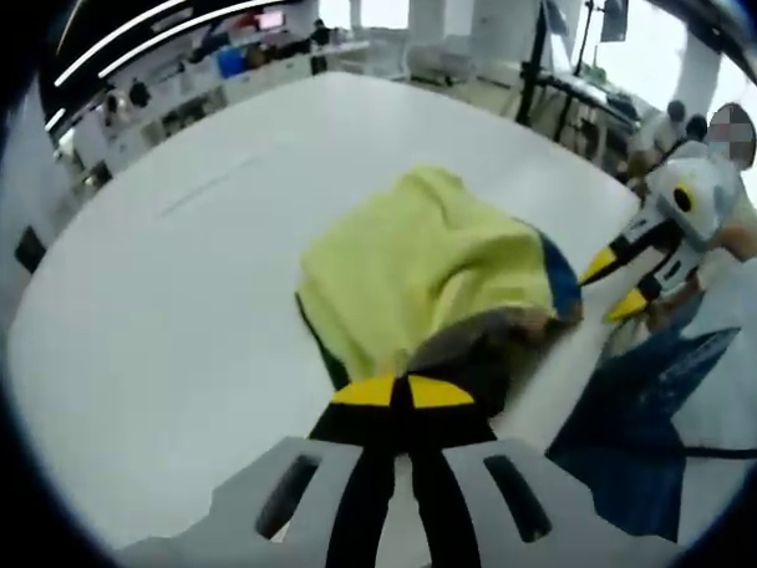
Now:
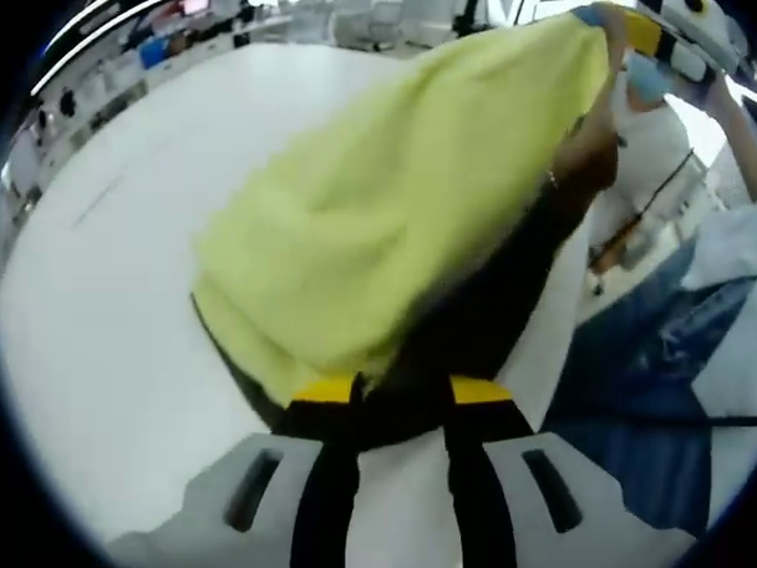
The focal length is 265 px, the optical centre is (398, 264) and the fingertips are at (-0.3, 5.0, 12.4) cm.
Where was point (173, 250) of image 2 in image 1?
[277, 257]
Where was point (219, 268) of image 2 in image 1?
[321, 276]
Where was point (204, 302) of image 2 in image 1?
[308, 302]
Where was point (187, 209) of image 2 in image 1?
[287, 224]
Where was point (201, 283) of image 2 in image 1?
[305, 285]
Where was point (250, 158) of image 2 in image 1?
[340, 187]
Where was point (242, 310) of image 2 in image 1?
[337, 314]
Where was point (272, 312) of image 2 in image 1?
[359, 319]
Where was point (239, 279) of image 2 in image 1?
[336, 288]
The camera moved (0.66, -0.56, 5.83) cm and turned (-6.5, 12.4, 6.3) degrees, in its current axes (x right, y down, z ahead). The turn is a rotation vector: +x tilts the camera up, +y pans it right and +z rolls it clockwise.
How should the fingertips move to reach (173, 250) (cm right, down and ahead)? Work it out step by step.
In image 1: (277, 257)
Lens distortion: too large to triangulate
Estimated depth ≈ 16.5 cm
Right of the camera ≈ -19.2 cm
Down from the camera ≈ -1.2 cm
Offset = (right, down, depth) - fingertips = (-19.2, -1.2, 16.5) - (-0.3, 5.0, 12.4) = (-18.9, -6.2, 4.1) cm
Would closing now pinch that exact spot? no
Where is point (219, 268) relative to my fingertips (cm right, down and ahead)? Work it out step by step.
In image 1: (321, 276)
Lens distortion: too large to triangulate
Estimated depth ≈ 14.5 cm
Right of the camera ≈ -11.7 cm
Down from the camera ≈ 0.2 cm
Offset = (right, down, depth) - fingertips = (-11.7, 0.2, 14.5) - (-0.3, 5.0, 12.4) = (-11.4, -4.8, 2.1) cm
Would closing now pinch that exact spot? no
